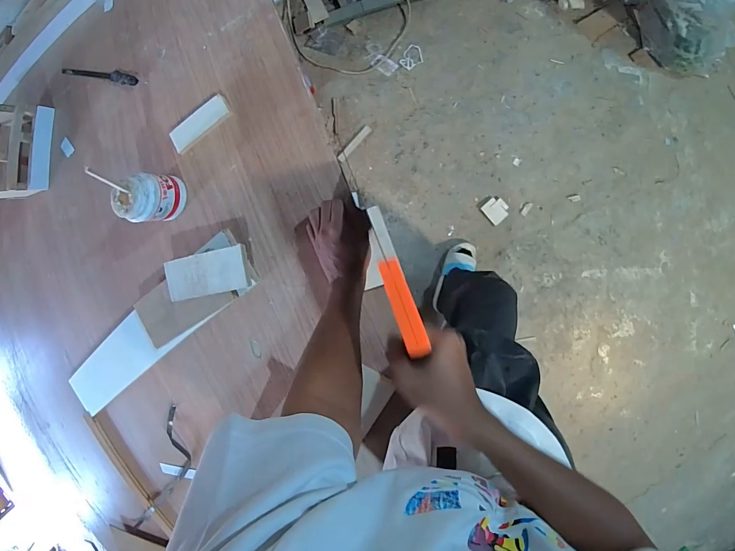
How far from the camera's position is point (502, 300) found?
73.2 cm

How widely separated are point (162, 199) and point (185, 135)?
0.129 metres

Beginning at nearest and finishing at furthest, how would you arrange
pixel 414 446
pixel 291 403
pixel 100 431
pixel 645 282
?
pixel 291 403, pixel 414 446, pixel 100 431, pixel 645 282

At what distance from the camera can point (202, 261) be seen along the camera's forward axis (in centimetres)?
60.1

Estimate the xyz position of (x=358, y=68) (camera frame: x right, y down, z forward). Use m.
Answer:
(-0.042, -0.765, 1.305)

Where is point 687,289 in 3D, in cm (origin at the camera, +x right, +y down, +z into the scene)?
(135.6, 2.5, 126.3)

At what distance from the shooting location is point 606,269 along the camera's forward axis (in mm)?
1283

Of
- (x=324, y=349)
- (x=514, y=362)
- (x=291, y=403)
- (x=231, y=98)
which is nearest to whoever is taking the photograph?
(x=291, y=403)

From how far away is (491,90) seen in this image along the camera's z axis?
1267mm

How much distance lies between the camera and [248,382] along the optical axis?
2.203 ft

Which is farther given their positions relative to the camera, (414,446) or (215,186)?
(215,186)

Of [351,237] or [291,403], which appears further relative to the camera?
[351,237]

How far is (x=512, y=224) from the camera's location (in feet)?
4.348

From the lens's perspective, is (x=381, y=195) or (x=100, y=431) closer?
(x=100, y=431)

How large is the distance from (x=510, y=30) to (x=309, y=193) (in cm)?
115.9

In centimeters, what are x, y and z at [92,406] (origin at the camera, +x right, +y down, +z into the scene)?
(-65.9, 28.8, 72.5)

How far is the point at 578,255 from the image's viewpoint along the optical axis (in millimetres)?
1291

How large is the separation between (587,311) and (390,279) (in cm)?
122.6

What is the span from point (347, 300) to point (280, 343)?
0.210 m

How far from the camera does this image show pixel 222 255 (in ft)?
1.948

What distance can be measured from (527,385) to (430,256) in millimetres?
896

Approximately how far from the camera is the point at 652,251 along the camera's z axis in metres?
1.258

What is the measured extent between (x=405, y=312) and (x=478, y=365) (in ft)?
0.538
